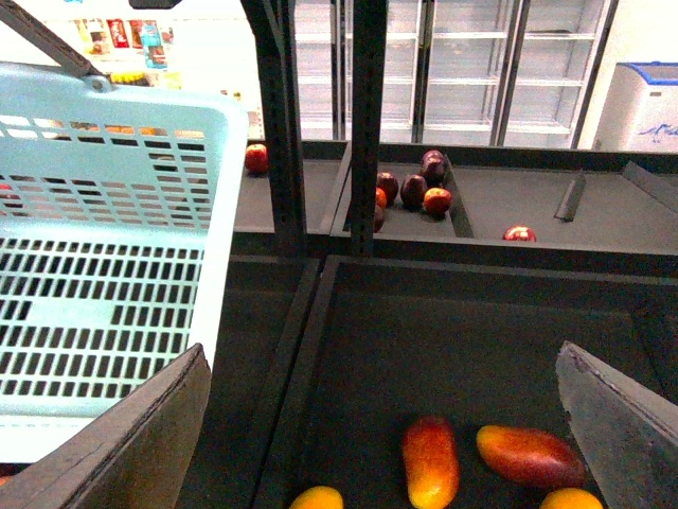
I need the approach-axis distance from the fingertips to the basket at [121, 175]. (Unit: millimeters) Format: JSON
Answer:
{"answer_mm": 316}
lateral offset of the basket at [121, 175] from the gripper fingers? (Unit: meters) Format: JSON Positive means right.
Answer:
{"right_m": -0.220}
